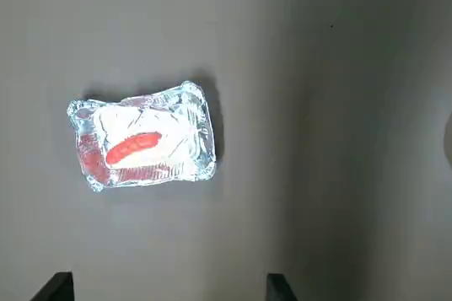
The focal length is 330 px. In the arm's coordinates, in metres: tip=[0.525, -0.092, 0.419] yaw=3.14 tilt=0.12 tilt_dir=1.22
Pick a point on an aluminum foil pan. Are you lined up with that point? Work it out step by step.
Aluminum foil pan: at (143, 137)
Where the gripper would land: (198, 144)
Error right in the image ~ -0.093 m
Error up in the image ~ 0.013 m
Image right, in the arm's axes = (cos(yaw), sin(yaw)) = (cos(3.14), sin(3.14)) = (-1.000, 0.002)
Image up, in the arm's axes = (-sin(yaw), cos(yaw)) = (-0.002, -1.000)
Move = error right * image right + error up * image up = -0.093 * (-1.000, 0.002) + 0.013 * (-0.002, -1.000) = (0.093, -0.013) m
Target = tip + move = (0.525, -0.092) + (0.093, -0.013) = (0.618, -0.105) m
Length of the move = sqrt(0.093**2 + (-0.013)**2) = 0.094 m
Lined up (within 0.02 m)? 0.094 >= 0.02, so no
